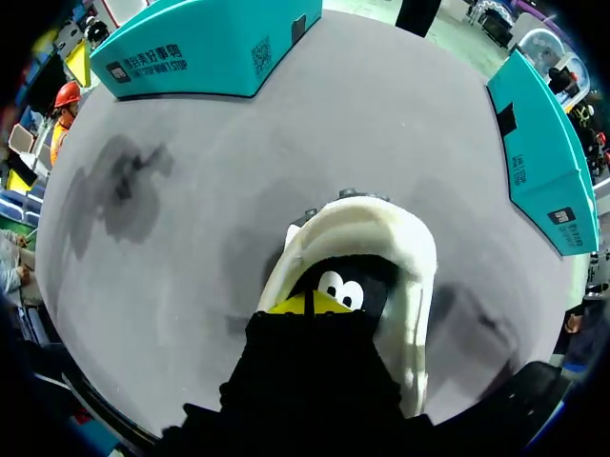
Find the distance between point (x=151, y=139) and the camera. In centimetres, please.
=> ~19.2 cm
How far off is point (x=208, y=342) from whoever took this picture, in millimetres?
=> ~149 mm
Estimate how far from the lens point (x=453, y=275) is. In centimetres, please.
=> ~16.7 cm
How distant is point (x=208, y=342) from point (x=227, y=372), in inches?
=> ~1.5 in
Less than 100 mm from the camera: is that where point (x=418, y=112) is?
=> No
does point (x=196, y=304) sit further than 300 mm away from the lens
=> No
